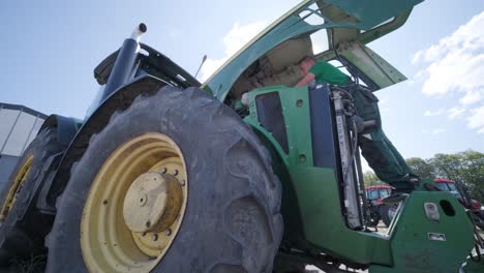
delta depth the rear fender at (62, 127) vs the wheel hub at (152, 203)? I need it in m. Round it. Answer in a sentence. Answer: The rear fender at (62, 127) is 1.9m farther back.
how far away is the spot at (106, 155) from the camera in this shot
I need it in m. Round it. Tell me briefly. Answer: 2.6m.
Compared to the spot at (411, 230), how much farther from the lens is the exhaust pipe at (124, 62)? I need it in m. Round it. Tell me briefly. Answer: By about 1.8m.
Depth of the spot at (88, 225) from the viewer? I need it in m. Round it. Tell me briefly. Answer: About 2.5m.
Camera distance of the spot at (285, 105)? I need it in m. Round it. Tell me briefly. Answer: Roughly 2.8m.
